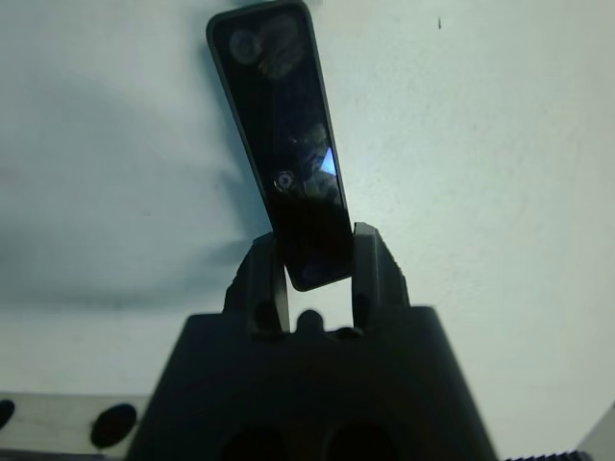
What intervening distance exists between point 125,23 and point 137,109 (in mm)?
21

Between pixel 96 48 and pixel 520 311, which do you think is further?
pixel 520 311

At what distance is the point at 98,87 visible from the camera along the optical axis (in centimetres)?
7.5

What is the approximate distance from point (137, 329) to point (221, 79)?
0.096m

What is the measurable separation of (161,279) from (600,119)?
0.679 feet

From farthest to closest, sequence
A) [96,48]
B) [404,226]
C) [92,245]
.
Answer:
[404,226] → [92,245] → [96,48]

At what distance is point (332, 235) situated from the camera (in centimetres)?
10.7

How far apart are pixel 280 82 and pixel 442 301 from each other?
5.30 inches

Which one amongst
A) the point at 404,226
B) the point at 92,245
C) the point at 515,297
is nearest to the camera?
the point at 92,245

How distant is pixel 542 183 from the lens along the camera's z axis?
0.139 metres

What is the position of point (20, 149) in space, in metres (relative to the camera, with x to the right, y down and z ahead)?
(-0.081, -0.027, 0.075)

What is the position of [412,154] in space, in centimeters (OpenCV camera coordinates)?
(3.7, -3.6, 11.2)

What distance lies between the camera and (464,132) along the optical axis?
0.374 ft

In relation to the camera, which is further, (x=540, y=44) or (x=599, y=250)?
(x=599, y=250)

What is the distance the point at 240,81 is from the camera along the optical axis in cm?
7.9

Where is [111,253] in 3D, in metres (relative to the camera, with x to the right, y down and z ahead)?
(-0.069, 0.002, 0.095)

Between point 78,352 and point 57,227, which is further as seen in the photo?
point 78,352

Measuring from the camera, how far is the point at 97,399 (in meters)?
0.119

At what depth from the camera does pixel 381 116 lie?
10.2 centimetres

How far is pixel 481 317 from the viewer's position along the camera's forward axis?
175mm

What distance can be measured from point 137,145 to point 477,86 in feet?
0.392

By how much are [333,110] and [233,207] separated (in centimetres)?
4.8

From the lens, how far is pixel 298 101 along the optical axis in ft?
0.275
